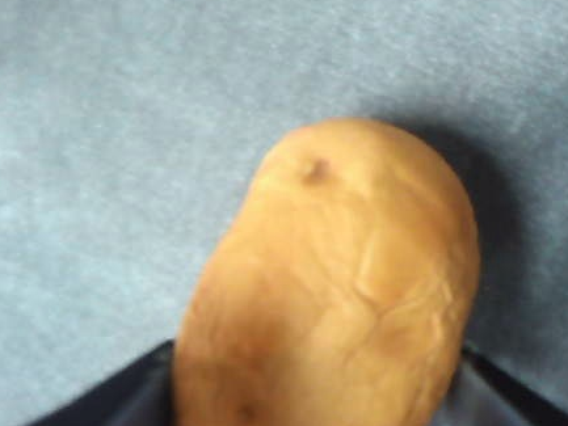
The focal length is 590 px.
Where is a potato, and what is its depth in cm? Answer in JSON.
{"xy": [331, 336], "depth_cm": 9.8}
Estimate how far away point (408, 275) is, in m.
0.100
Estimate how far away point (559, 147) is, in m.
0.142
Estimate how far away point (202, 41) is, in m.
0.166
